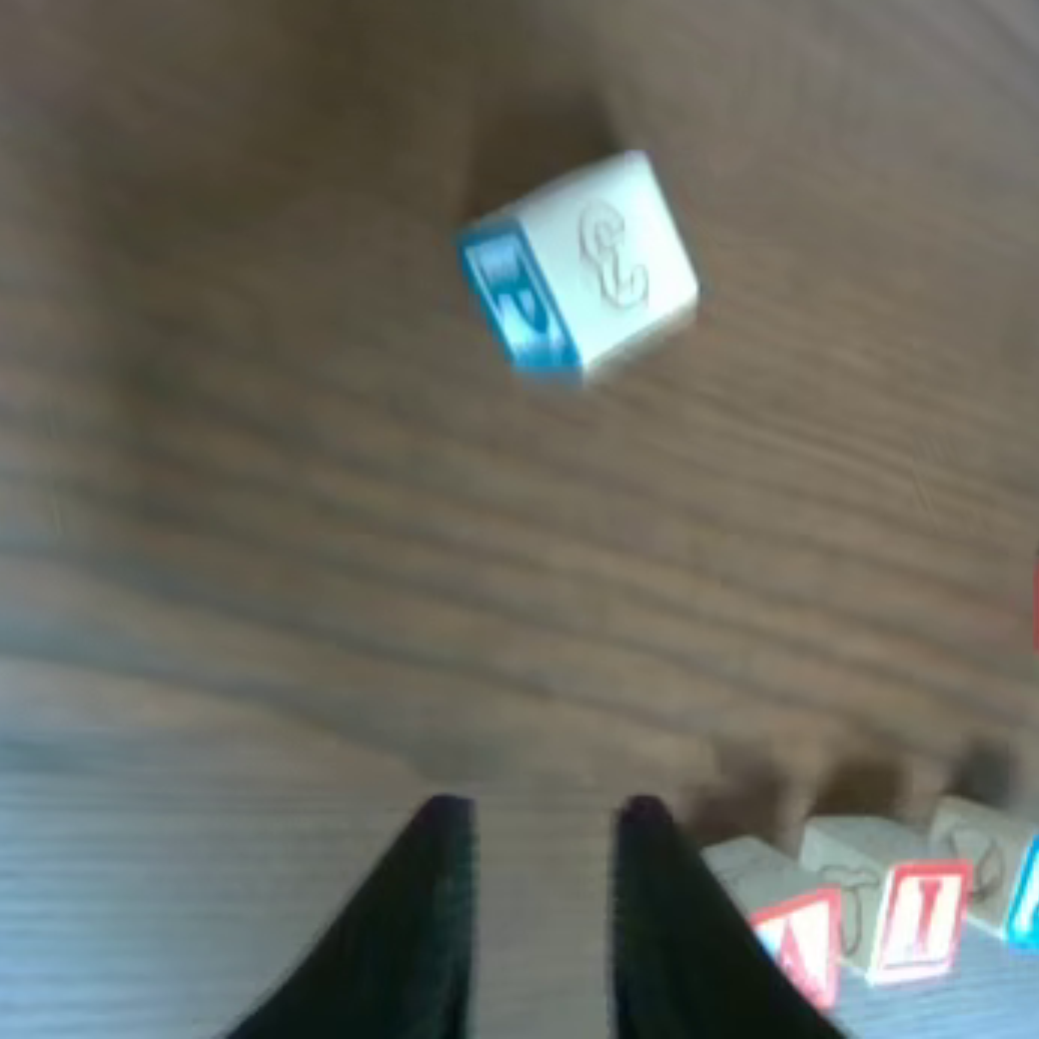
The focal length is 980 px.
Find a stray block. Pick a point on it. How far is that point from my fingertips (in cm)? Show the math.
Where the fingertips would meet: pixel (527, 845), depth ≈ 9.5 cm
Stray block: pixel (905, 887), depth ≈ 23.1 cm
Forward = object depth − fingertip depth = 23.1 − 9.5 = 13.6 cm
Right of the fingertips ≈ 8.9 cm
Down from the fingertips ≈ 5.9 cm
Total distance = √(forward² + right² + down²) = √(13.6² + 8.9² + 5.9²) = 17.3 cm
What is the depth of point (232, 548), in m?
0.179
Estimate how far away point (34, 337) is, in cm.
16.0
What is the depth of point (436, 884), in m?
0.080
